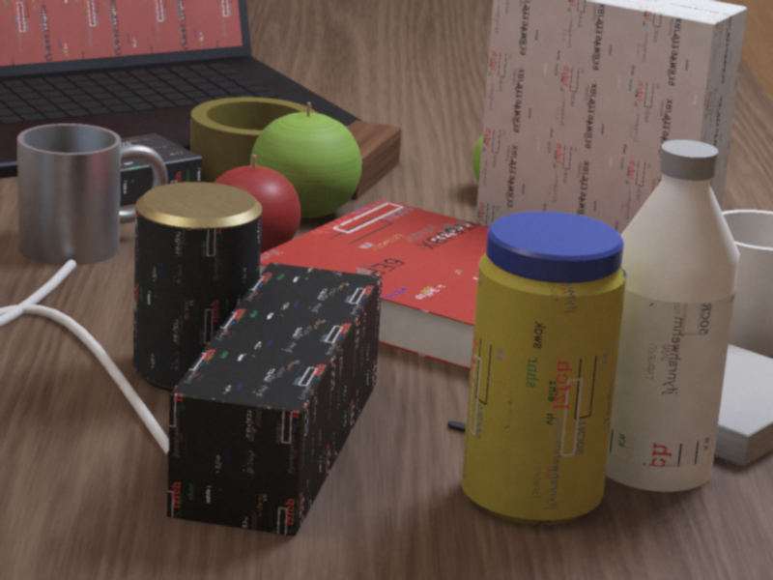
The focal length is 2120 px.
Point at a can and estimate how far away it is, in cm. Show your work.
Position in the image: (189, 272)
Edges: (135, 285), (250, 287)
Apparent span = √((250 − 135)² + (287 − 285)²) = 115 px
Physical span ≈ 6.8 cm
Distance = focal length × physical span ÷ apparent span = 2120 × 6.8 ÷ 115 = 125.4 cm
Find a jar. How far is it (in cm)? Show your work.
Position in the image: (543, 366)
Edges: (532, 524), (557, 213)
Apparent span = √((557 − 532)² + (524 − 213)²) = 312 px
Physical span ≈ 16.5 cm
Distance = focal length × physical span ÷ apparent span = 2120 × 16.5 ÷ 312 = 112.1 cm
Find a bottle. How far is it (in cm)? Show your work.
Position in the image: (673, 328)
Edges: (663, 490), (687, 140)
Apparent span = √((687 − 663)² + (490 − 140)²) = 351 px
Physical span ≈ 19.3 cm
Distance = focal length × physical span ÷ apparent span = 2120 × 19.3 ÷ 351 = 116.6 cm
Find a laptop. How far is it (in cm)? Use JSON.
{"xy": [129, 67], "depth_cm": 186.0}
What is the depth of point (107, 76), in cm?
182.4
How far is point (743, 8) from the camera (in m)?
1.415
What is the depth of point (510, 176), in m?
1.481
